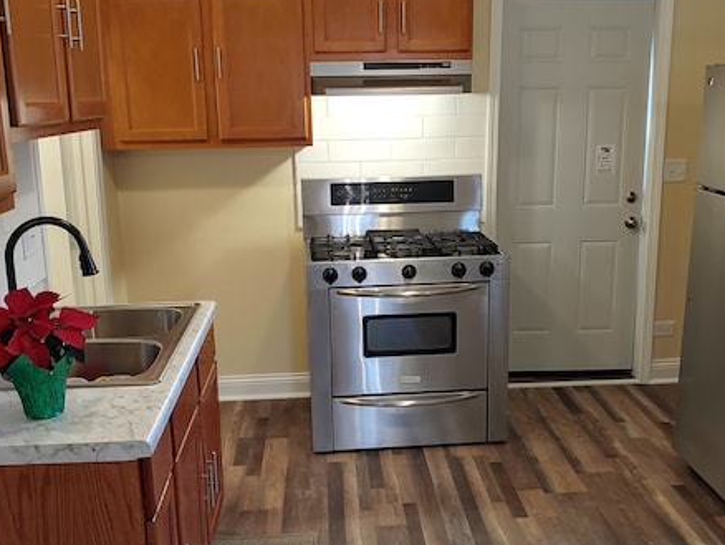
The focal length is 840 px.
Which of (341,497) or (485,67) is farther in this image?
(485,67)

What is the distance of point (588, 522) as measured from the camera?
3214 mm

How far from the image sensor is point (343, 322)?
12.4 feet

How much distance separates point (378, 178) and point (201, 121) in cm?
94

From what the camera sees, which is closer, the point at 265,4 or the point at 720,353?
the point at 720,353

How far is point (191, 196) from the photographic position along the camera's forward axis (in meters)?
4.33

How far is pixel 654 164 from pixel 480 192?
0.94 metres

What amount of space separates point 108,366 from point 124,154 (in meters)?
1.90

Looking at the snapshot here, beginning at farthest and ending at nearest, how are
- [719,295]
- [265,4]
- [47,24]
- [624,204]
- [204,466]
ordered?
1. [624,204]
2. [265,4]
3. [719,295]
4. [204,466]
5. [47,24]

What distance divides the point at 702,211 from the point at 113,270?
8.97 ft

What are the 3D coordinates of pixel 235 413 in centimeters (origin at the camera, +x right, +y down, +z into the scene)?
(-66, 73, 439)

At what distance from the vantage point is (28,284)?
9.69 ft

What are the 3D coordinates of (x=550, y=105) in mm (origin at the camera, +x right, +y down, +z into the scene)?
(988, -878, 4454)

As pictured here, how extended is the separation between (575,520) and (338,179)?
2045 mm

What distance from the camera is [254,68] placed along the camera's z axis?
12.8 feet

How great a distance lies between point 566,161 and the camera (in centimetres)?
453

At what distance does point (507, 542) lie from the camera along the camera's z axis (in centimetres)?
308

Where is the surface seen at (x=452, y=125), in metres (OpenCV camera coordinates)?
(0.46, -0.75, 4.34)

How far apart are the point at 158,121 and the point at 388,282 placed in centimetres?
129

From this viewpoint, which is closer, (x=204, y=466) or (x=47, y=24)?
(x=47, y=24)

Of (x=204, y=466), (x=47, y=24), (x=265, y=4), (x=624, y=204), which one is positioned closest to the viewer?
(x=47, y=24)

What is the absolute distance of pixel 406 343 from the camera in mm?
3841

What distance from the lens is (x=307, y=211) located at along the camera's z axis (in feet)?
14.3
